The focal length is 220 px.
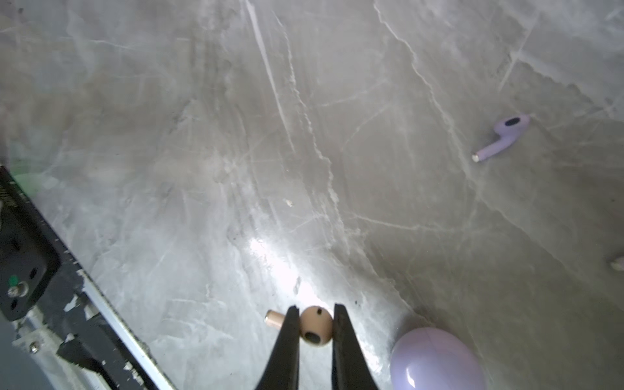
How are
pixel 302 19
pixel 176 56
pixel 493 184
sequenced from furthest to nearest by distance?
pixel 176 56 → pixel 302 19 → pixel 493 184

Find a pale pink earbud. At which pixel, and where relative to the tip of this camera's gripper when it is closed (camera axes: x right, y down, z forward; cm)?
[315, 326], offset (0.2, -0.1, -0.6)

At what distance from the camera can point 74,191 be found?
0.688 feet

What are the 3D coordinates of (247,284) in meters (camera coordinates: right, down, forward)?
(-0.048, 0.064, 0.168)

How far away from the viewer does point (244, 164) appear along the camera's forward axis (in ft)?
0.570

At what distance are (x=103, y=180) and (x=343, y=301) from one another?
235 mm

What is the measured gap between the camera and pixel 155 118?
0.637 feet

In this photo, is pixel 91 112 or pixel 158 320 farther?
pixel 91 112

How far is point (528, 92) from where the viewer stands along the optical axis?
0.135m

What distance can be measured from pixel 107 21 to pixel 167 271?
9.15 inches

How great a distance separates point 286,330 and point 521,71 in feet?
0.631

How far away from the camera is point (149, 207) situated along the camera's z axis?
0.626ft

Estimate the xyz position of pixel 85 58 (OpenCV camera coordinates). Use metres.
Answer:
(-0.222, -0.125, 0.215)

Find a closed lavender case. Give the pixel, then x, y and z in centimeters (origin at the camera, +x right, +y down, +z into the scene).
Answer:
[439,361], at (7.1, 8.6, 12.1)

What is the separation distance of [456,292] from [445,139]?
9.2 cm

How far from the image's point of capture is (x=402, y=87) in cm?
15.1

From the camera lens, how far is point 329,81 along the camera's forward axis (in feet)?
0.533

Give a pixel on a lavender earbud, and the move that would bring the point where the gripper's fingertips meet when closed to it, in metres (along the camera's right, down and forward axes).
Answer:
[503, 136], offset (0.116, -0.083, 0.037)

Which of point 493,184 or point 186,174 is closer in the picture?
point 493,184

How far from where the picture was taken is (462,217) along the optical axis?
140mm
